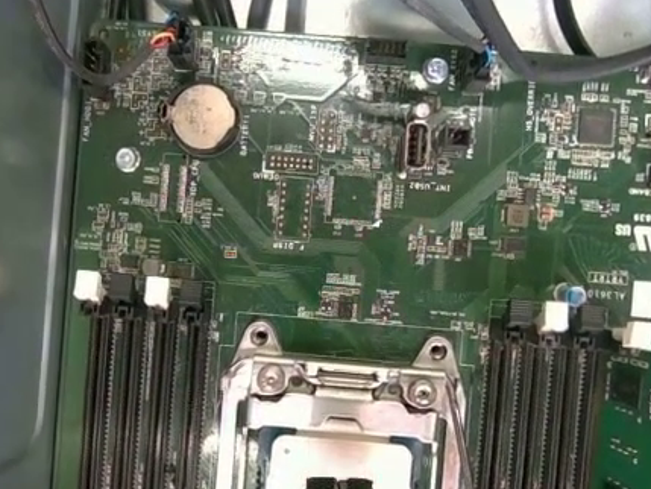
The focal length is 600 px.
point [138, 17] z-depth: 20 centimeters
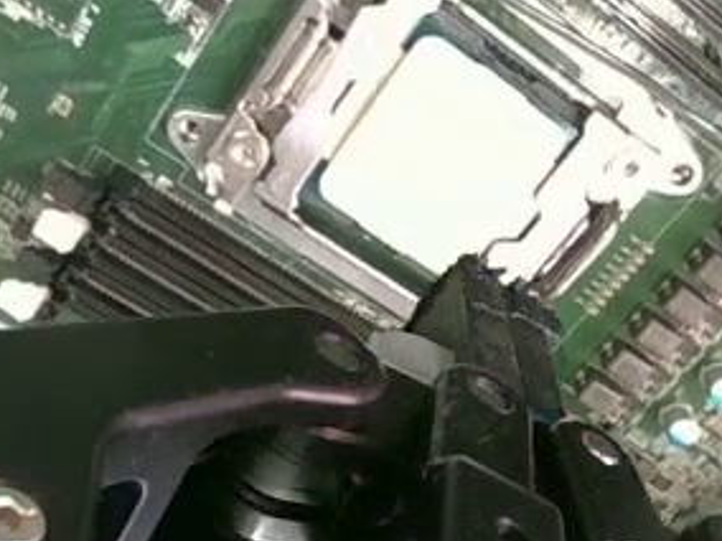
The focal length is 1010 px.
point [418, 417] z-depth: 12 centimeters
